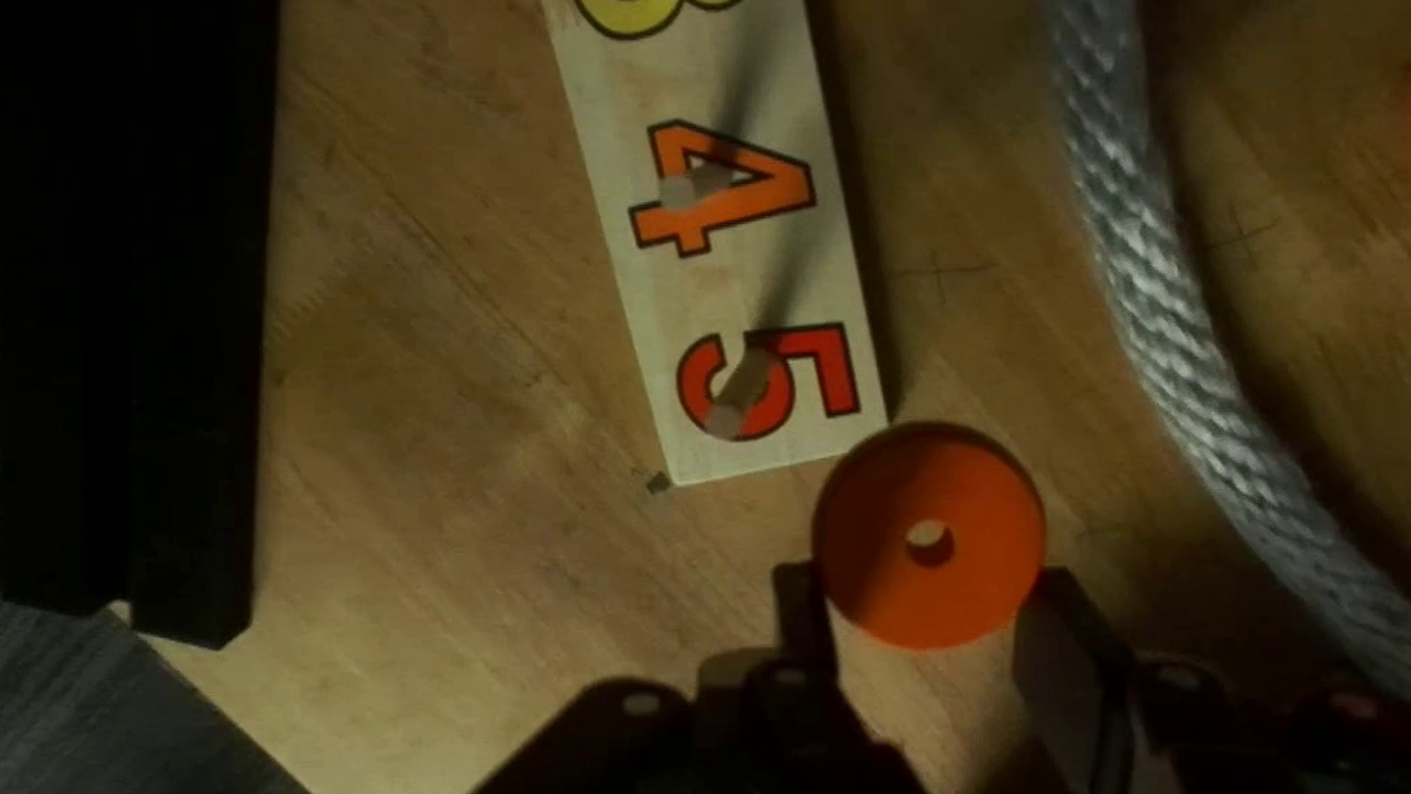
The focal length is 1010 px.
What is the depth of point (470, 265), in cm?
24.4
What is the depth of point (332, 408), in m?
0.261
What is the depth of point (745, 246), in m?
0.226
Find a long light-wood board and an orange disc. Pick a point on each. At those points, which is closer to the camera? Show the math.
Long light-wood board: pixel (688, 73), depth ≈ 21.4 cm
Orange disc: pixel (932, 513), depth ≈ 15.6 cm
Compare the depths: 15.6 < 21.4
Closer: orange disc
